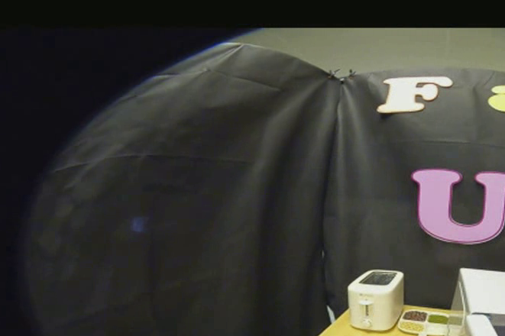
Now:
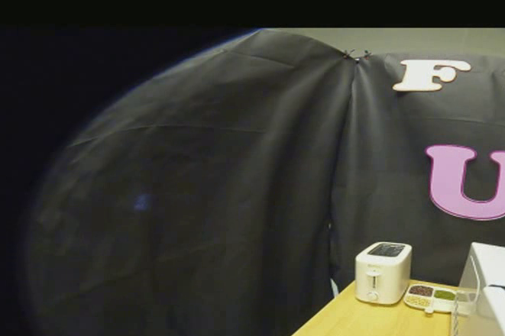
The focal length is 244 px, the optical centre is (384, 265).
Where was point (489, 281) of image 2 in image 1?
[473, 309]
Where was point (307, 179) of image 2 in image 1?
[298, 208]
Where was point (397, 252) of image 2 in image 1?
[389, 280]
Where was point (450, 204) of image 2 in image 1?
[439, 229]
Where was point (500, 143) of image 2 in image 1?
[484, 163]
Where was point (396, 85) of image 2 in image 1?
[380, 106]
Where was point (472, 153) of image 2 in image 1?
[457, 176]
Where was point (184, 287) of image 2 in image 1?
[184, 315]
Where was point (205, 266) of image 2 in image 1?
[203, 295]
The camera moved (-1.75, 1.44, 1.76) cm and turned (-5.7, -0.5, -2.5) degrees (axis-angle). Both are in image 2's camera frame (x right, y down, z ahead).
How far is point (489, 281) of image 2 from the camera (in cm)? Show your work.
Match in image 1: (473, 309)
Lens distortion: too large to triangulate
Depth: about 32.0 cm
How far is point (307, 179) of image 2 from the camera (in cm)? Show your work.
Match in image 1: (298, 208)
Lens distortion: too large to triangulate
Depth: about 66.2 cm
